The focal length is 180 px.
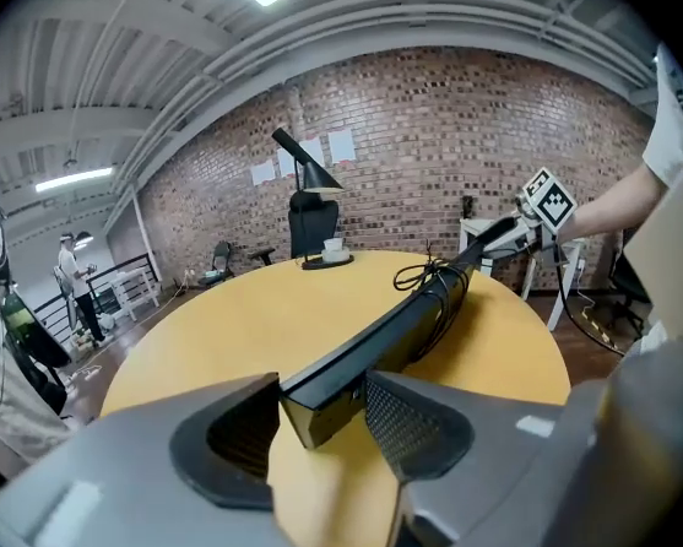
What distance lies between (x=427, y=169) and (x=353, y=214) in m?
0.763

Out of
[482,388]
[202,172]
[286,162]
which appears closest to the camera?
[482,388]

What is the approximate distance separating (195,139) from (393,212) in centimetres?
280.7

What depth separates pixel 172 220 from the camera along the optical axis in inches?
97.44

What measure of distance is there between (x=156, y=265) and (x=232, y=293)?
178.92 inches

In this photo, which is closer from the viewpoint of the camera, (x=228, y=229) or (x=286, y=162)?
(x=286, y=162)

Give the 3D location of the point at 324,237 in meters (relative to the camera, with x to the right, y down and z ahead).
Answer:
(-0.126, -0.273, 1.375)

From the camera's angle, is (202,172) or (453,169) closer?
(453,169)

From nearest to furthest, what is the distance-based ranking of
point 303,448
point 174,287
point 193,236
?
point 303,448, point 193,236, point 174,287

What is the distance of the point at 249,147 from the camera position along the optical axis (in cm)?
172.8

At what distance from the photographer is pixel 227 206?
81.88 inches

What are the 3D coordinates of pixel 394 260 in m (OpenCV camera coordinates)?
(0.195, -0.048, 0.681)

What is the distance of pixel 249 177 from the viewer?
185.9 cm

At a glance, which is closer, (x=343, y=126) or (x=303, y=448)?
(x=303, y=448)

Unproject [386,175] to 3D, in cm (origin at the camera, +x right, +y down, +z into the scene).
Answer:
(41.0, -86.1, 154.6)

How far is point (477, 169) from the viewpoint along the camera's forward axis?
4.324 ft

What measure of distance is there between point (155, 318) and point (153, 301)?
703mm

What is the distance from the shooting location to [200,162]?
1.941 meters

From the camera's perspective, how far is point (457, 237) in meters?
1.569

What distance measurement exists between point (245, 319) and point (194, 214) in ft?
9.618

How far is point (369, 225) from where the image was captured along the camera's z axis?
5.727 ft

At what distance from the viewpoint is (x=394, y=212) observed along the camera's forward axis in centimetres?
164.8

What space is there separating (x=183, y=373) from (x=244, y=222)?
2.232 metres
